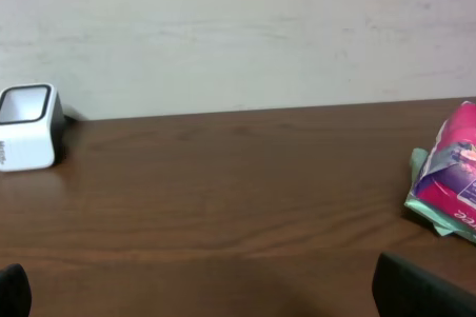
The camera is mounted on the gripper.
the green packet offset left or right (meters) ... right: 0.234
